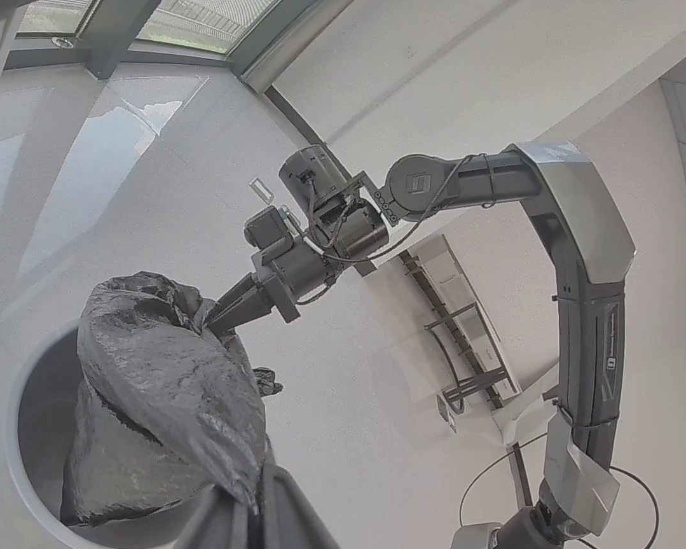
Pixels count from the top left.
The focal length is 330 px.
[INFO] the surface at column 260, row 198 / the surface at column 369, row 438 distance: 3.2ft
[INFO] range to the surface at column 412, row 77: 7.7ft
[INFO] the surface at column 433, row 275 to the surface at column 405, row 291 straight line: 1.4ft
[INFO] the surface at column 376, row 152 distance from lens: 8.6ft
[INFO] farther target (the surface at column 405, row 291, the surface at column 260, row 198): The surface at column 405, row 291
